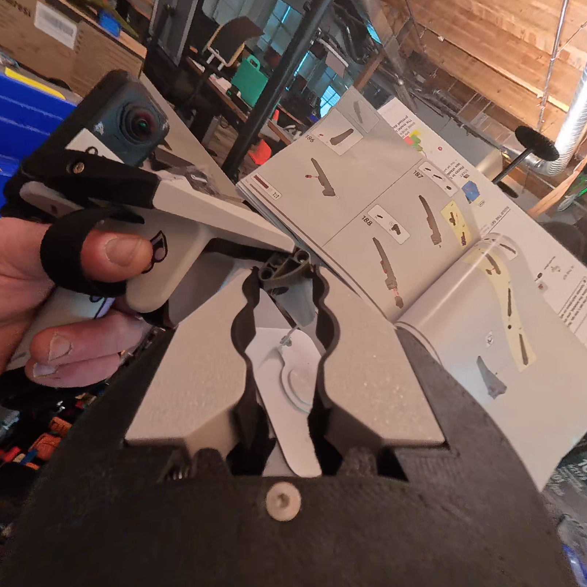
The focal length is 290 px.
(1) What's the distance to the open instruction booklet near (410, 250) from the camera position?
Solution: ~34.4 cm.
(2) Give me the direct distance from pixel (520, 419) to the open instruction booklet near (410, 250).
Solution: ~22.7 cm.
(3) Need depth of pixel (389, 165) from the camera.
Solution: ~37.0 cm.
